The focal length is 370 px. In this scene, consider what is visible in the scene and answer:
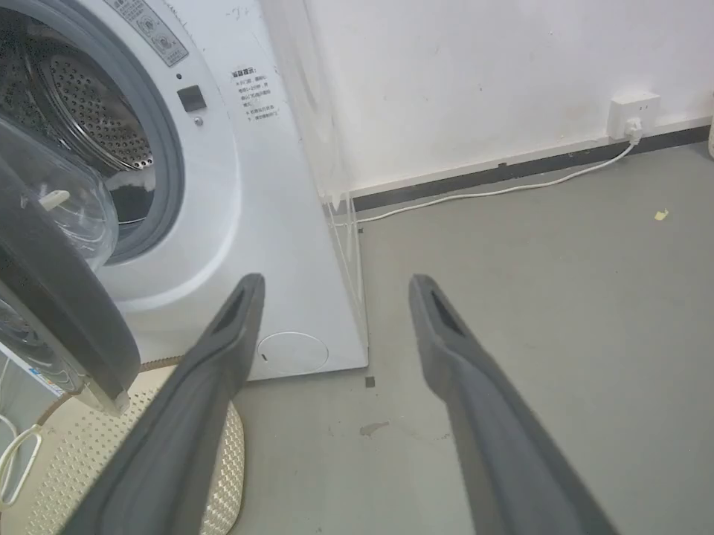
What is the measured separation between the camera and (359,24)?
75.2cm

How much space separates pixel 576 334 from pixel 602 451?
7.46 inches

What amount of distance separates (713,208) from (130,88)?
1.043 metres

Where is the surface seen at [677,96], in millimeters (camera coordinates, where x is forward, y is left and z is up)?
(892, -762, 409)

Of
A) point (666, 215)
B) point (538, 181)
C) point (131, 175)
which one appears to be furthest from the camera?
point (538, 181)

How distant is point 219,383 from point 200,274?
444 mm

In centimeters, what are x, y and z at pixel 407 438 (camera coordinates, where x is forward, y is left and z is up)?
(54.1, -7.2, -25.0)

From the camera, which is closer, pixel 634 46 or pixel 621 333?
pixel 621 333

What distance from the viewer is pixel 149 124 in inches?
14.05

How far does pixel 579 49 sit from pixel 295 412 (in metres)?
0.953

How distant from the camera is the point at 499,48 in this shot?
0.799m

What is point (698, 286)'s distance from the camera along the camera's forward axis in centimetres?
64.1

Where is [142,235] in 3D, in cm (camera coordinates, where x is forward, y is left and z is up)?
(43.9, 27.3, 4.1)

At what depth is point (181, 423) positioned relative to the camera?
61 millimetres

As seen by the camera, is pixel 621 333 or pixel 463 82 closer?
pixel 621 333

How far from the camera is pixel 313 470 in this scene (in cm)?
52.8

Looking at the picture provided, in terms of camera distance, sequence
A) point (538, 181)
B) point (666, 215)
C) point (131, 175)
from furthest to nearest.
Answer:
point (538, 181) → point (666, 215) → point (131, 175)

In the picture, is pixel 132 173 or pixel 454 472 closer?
pixel 454 472

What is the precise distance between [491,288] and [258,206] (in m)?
0.504

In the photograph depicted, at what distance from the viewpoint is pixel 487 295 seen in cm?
71.8

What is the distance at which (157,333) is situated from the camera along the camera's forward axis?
534 millimetres

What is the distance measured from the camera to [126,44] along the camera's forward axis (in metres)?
0.312

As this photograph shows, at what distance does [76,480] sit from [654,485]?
785 millimetres
